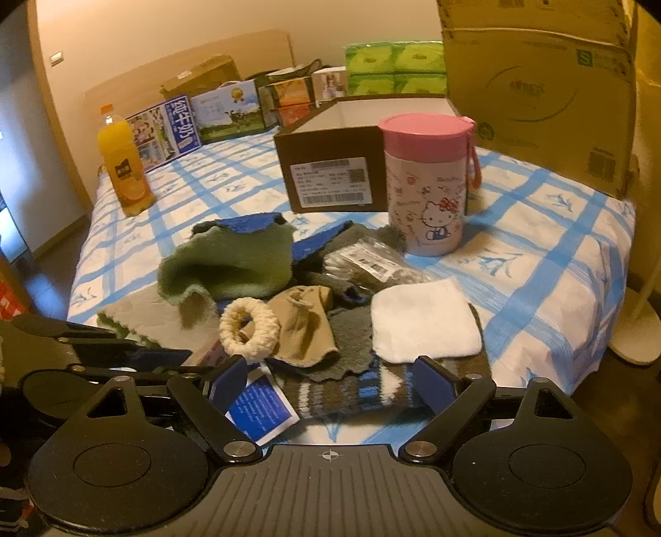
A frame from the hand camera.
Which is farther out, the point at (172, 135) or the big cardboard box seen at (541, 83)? the point at (172, 135)
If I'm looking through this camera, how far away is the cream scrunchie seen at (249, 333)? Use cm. 20.9 cm
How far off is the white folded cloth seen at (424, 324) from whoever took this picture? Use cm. 21.0 cm
